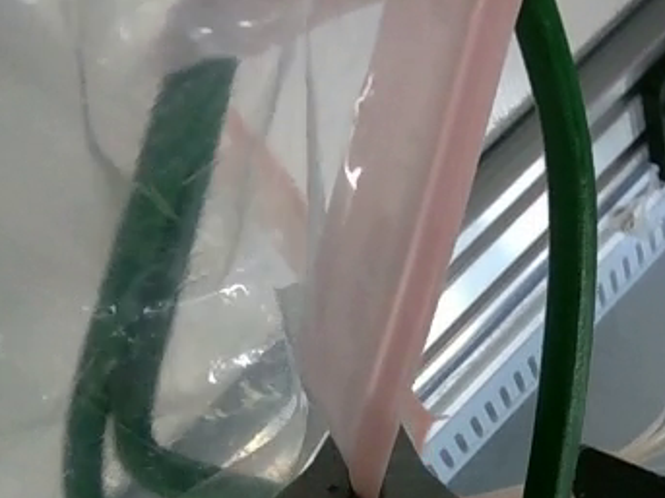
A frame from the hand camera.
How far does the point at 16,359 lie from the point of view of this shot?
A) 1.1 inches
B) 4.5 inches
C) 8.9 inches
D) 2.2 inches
C
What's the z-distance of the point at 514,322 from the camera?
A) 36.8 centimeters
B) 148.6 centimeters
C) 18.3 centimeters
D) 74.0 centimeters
A
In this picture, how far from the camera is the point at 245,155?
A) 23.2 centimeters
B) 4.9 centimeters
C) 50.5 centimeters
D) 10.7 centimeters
A
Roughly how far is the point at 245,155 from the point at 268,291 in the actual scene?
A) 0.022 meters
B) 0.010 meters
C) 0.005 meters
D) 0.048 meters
D
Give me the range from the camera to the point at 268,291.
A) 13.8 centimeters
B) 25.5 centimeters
B
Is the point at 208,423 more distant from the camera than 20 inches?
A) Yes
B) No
B
